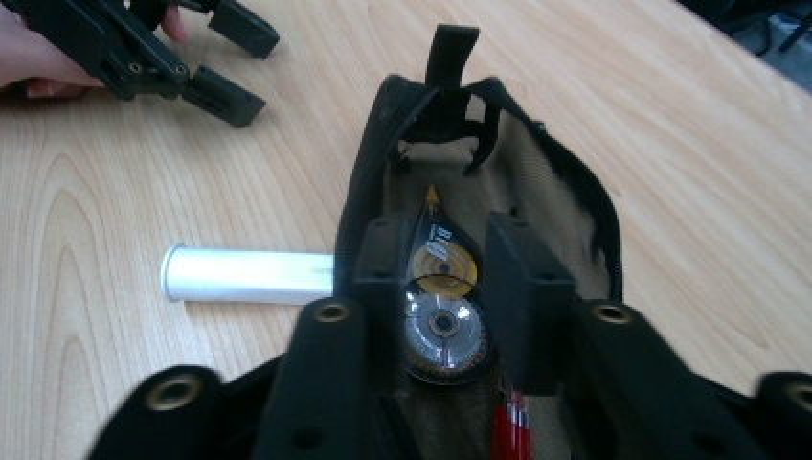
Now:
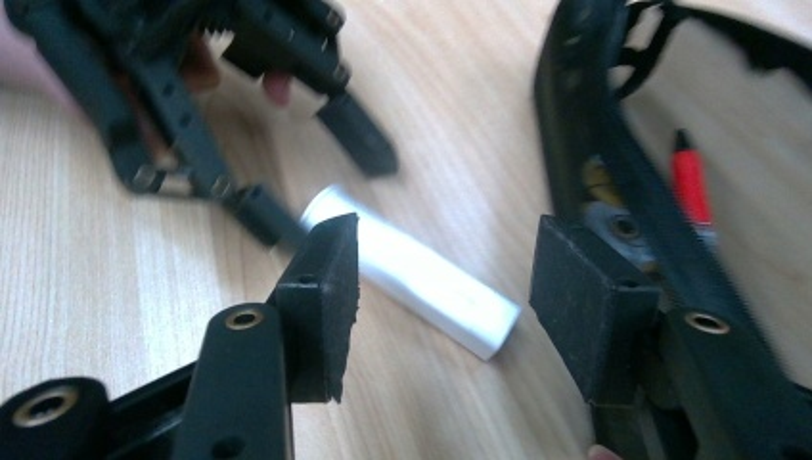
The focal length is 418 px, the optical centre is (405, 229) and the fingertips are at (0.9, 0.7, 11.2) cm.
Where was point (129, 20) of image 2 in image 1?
out of view
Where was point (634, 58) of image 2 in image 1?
[479, 127]
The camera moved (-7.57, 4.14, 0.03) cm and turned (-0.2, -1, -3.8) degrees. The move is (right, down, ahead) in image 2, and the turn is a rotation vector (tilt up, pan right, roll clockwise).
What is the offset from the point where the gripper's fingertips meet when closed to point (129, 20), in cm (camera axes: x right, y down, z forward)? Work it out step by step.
In image 1: out of view, so can't triangulate
Depth ≈ 12.7 cm
Right of the camera = (x − centre x) × depth ÷ focal length = (129 − 405) × 12.7 ÷ 418 = -8.4 cm
Down from the camera = (y − centre y) × depth ÷ focal length = (20 − 229) × 12.7 ÷ 418 = -6.3 cm
From the fingertips = (right, down, depth) − fingertips = (-8.4, -6.3, 12.7) − (0.9, 0.7, 11.2) = (-9.3, -7.0, 1.5) cm
Between the fingers? no
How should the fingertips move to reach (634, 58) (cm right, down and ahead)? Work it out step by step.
In image 1: (479, 127)
Lens distortion: small
Corrected for the turn = (479, 127) rotated by (0.2, 1, 3.8) degrees = (493, 130)
Shift in x = 493 − 634 = -141 px
Pixels from centre = 493 − 405 = 88 px
Depth = (focal length × move right − pixels from centre × move ahead) ÷ shift = (418 × (-7.57) − 88 × 0.03) ÷ (-141) = (-3164.26 − 2.64) ÷ (-141) = -3166.9 ÷ (-141) = 22.5 cm
Right of the camera ≈ 12.5 cm
Down from the camera ≈ -9.3 cm
From the fingertips = (right, down, depth) − fingertips = (12.5, -9.3, 22.5) − (0.9, 0.7, 11.2) = (11.6, -10.0, 11.3) cm
Between the fingers? no
